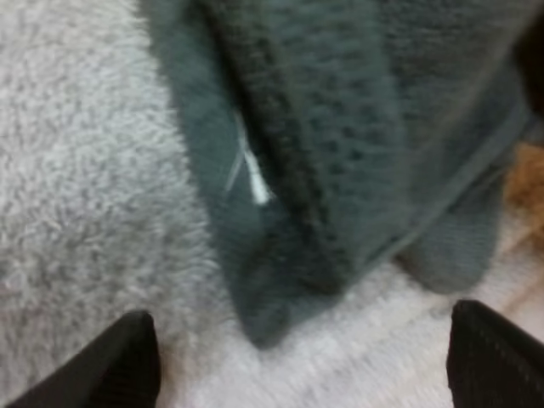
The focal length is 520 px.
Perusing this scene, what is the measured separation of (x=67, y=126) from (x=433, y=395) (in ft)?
0.547

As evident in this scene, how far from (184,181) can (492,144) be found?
0.345ft

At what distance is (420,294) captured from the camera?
19.3 cm

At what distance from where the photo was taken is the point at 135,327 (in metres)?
0.091

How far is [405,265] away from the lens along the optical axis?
0.185 meters

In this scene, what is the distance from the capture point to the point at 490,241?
198mm

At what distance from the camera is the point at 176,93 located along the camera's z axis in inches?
4.90

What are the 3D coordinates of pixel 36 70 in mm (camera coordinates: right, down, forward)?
(-50, -29, 106)

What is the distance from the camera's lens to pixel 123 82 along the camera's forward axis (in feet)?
0.386

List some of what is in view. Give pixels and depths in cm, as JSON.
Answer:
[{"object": "towel", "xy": [323, 170], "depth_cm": 13.4}]

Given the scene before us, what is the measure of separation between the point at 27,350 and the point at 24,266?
0.058ft

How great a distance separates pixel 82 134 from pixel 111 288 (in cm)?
3.5

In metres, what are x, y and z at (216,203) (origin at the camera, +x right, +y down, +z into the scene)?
(-0.017, -0.003, 0.133)

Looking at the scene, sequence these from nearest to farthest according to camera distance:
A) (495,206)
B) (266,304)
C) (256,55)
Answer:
(256,55) → (266,304) → (495,206)

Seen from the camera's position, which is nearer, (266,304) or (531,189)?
(266,304)

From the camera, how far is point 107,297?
118mm

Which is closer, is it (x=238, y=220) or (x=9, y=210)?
(x=9, y=210)

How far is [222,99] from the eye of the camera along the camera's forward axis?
13.0 cm
